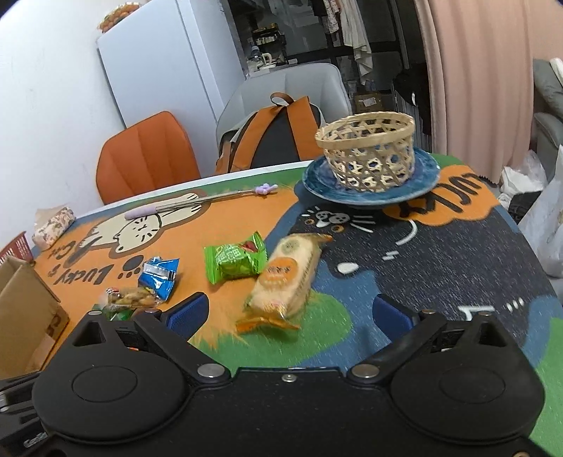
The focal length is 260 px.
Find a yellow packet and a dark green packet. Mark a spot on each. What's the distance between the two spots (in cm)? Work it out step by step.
Yellow packet: pixel (280, 292), depth: about 18.4 cm
Dark green packet: pixel (245, 259), depth: about 23.0 cm
Difference across the image: about 3.8 cm
Depth difference = 23.0 - 18.4 = 4.6 cm
Straight-line distance = sqrt(difference across the image^2 + depth difference^2) = sqrt(3.8^2 + 4.6^2) = 6.0 cm
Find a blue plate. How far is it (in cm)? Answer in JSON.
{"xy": [319, 180], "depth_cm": 29.7}
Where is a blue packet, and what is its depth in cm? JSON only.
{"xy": [157, 276], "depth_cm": 23.7}
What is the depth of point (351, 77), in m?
2.632
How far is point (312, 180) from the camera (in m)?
0.300
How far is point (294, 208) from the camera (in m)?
0.318
